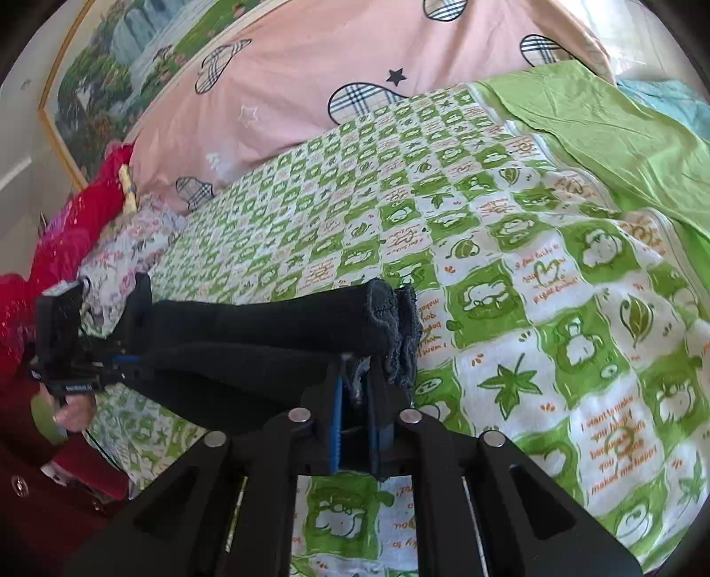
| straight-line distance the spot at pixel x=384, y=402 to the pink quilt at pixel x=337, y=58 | 664 millimeters |
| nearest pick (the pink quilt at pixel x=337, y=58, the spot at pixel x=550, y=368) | The spot at pixel x=550, y=368 |
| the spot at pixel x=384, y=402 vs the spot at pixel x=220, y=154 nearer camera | The spot at pixel x=384, y=402 |
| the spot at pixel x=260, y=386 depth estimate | 156 millimeters |
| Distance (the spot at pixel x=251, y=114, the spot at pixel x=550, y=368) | 722 millimeters |
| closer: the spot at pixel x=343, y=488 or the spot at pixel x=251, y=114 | The spot at pixel x=343, y=488 |
